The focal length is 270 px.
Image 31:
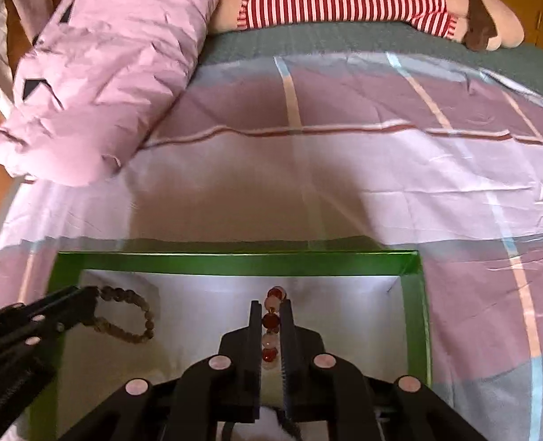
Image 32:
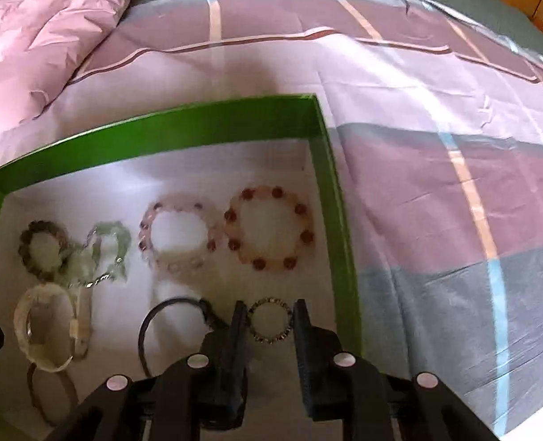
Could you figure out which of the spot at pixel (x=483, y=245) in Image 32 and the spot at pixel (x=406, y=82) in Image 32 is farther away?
the spot at pixel (x=406, y=82) in Image 32
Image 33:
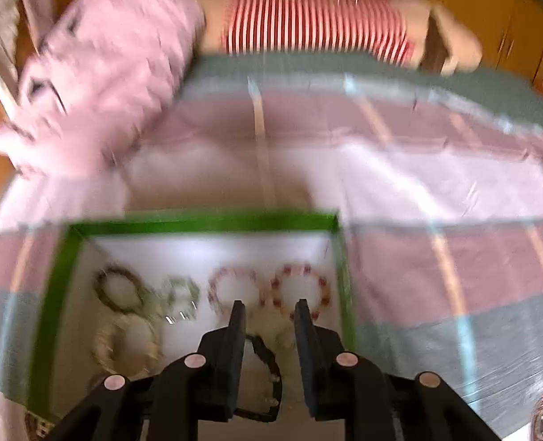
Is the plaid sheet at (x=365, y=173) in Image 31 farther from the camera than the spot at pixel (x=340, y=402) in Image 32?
yes
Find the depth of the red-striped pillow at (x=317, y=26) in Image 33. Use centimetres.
61.0 cm
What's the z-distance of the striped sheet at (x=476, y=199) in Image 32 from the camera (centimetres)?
18.3 cm
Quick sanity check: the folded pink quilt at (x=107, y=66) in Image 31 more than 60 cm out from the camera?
no
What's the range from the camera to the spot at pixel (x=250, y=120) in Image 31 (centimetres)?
33.7 cm
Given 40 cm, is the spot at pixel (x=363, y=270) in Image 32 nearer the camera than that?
yes
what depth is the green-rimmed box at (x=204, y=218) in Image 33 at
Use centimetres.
23.3 cm
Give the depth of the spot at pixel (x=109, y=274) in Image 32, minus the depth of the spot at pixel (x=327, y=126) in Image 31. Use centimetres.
-14.0 cm
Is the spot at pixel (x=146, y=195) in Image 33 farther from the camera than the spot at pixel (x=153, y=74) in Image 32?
yes
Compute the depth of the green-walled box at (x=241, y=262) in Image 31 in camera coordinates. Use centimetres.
16.2 cm
